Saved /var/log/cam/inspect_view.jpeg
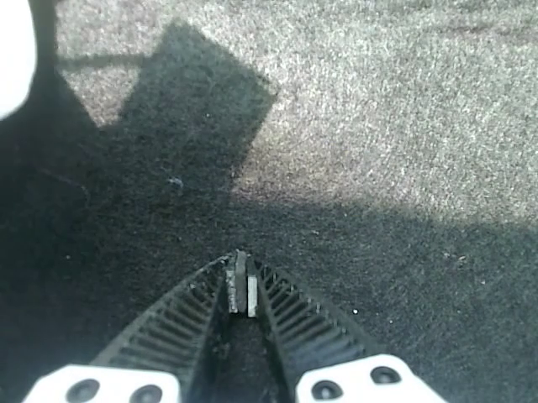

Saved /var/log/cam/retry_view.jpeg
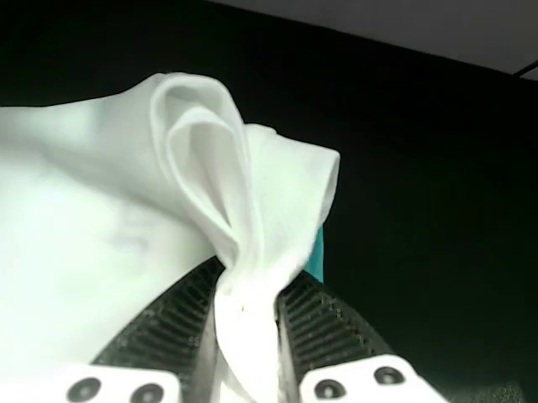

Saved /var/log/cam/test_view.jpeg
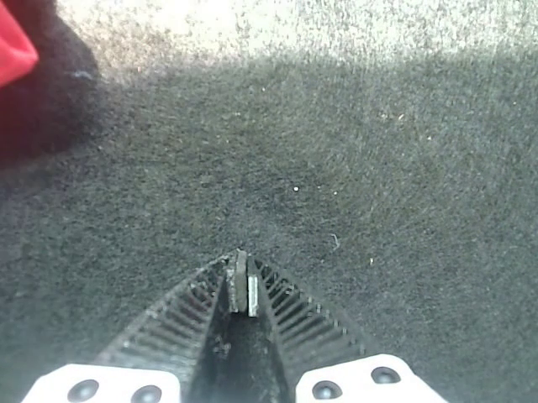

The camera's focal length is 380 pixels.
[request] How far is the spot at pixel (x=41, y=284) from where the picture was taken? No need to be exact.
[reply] Around 12 cm
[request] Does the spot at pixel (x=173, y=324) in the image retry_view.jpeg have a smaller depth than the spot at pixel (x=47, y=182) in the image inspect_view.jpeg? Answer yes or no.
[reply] Yes
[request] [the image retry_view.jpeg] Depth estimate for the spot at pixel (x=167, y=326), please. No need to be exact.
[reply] Around 9 cm
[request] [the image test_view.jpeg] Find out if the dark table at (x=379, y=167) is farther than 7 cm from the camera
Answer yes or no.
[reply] Yes
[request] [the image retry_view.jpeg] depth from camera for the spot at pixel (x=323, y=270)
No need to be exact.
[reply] Around 25 cm
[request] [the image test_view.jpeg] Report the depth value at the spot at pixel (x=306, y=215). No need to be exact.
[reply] Around 12 cm
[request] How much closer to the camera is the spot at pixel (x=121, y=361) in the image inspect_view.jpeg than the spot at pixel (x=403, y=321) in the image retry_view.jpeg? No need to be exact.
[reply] 17 cm
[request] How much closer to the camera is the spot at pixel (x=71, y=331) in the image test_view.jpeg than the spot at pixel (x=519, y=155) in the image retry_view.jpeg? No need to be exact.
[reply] 21 cm
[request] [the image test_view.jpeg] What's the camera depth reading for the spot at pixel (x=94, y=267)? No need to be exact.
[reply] Around 12 cm
